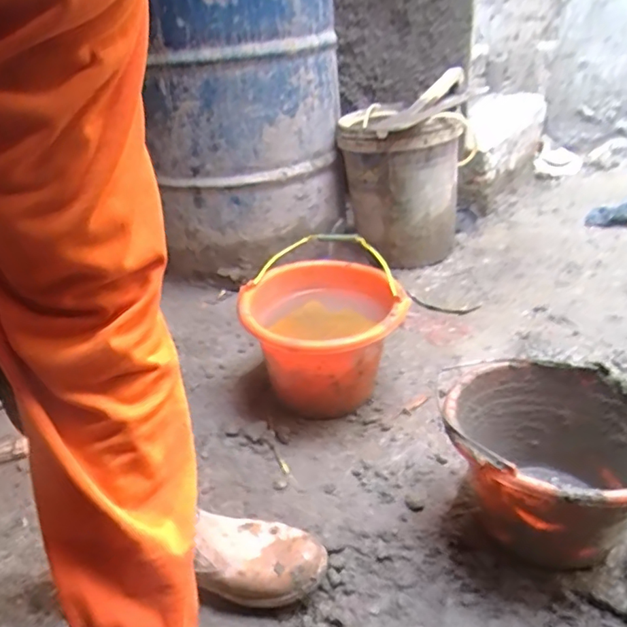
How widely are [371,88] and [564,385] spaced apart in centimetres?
113.3

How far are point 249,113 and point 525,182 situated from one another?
102.0cm

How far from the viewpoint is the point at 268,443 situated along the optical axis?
875 mm

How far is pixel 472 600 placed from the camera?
615mm

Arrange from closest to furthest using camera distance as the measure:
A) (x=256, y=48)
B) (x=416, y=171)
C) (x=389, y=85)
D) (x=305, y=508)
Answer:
(x=305, y=508) < (x=256, y=48) < (x=416, y=171) < (x=389, y=85)

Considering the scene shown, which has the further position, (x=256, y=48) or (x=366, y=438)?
(x=256, y=48)

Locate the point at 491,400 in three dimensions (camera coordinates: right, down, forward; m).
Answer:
(0.239, 0.117, 0.723)

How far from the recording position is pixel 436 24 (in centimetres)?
141.0

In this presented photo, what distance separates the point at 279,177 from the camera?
1293 mm

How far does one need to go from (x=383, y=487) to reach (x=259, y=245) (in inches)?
29.34

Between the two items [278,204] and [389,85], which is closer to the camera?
[278,204]

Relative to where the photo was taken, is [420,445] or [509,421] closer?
[509,421]

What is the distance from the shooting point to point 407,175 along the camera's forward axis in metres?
1.28

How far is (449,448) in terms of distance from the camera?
0.85 m

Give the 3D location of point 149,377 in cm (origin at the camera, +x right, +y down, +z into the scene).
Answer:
(-9.2, 3.6, 30.1)

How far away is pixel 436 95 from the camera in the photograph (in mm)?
1361

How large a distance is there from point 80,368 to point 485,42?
2086 millimetres

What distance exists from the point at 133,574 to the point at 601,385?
1.931 ft

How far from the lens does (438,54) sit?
1.40m

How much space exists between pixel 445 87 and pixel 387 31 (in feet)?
0.90

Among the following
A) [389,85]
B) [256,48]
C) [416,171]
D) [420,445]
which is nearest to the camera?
[420,445]

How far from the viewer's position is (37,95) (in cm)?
21.2

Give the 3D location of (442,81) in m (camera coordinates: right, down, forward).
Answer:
(0.331, -0.595, 1.382)
